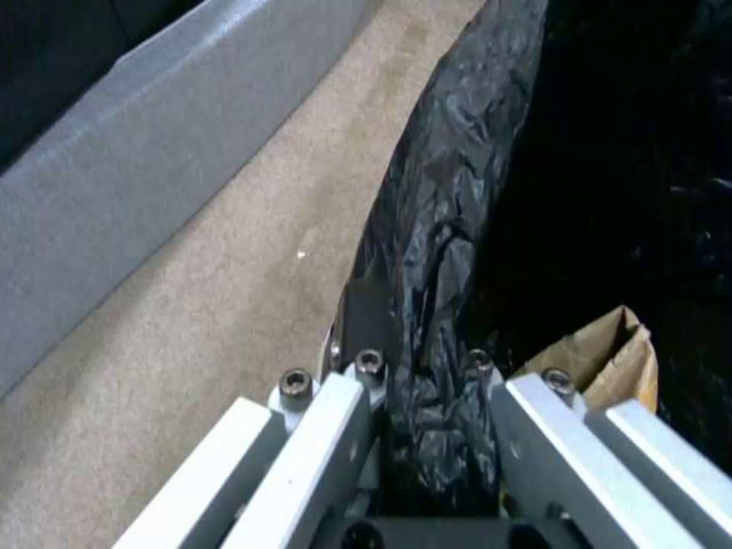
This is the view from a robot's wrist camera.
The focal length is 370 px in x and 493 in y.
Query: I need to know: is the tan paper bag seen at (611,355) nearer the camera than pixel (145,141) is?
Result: yep
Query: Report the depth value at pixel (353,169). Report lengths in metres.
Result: Somewhere near 0.594 metres.
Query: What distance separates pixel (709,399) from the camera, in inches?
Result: Somewhere near 7.9 inches.
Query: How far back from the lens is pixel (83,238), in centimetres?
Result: Roughly 42.0 centimetres from the viewpoint.
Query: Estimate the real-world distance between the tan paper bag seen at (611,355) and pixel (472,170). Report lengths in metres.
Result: Somewhere around 0.168 metres.
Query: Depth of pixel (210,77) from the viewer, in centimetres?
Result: Maybe 46.3 centimetres.
